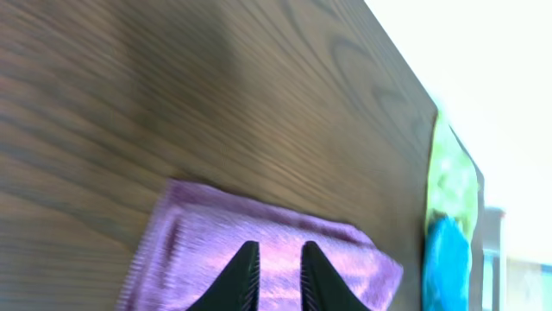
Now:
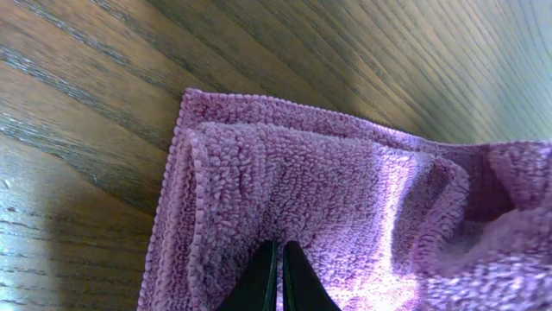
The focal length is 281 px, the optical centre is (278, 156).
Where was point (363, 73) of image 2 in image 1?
[239, 149]
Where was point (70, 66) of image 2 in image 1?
[77, 171]
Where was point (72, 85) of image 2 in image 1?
[79, 180]
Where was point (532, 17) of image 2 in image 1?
[355, 98]
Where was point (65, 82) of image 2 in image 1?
[75, 178]
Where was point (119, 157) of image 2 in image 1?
[101, 212]
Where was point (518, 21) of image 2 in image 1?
[345, 102]
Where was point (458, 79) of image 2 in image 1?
[306, 142]
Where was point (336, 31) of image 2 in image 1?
[219, 130]
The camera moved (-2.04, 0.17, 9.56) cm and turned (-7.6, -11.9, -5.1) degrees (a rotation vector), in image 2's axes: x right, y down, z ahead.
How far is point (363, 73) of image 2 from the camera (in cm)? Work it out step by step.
Same point in image 1: (239, 149)
Lens distortion: small
Without the rotation = (239, 149) rotated by (7.6, 11.9, 5.1) degrees = (300, 111)
Parallax in x = 300 - 363 = -63 px
Pixels from centre = 300 - 278 = 22 px
Depth = (focal length · move right - pixels from centre · move ahead) / parallax = (281 · (-2.04) - 22 · 9.56) / (-63) = (-573.24 - 210.32) / (-63) = -783.56 / (-63) = 12.4 cm
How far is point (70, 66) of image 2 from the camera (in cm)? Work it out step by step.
Same point in image 1: (77, 171)
Lens distortion: small
Without the rotation = (77, 171) rotated by (7.6, 11.9, 5.1) degrees = (155, 120)
Parallax in x = 155 - 70 = 85 px
Pixels from centre = 155 - 278 = -123 px
Depth = (focal length · move right - pixels from centre · move ahead) / parallax = (281 · (-2.04) - (-123) · 9.56) / 85 = (-573.24 - (-1175.88)) / 85 = 602.64 / 85 = 7.1 cm
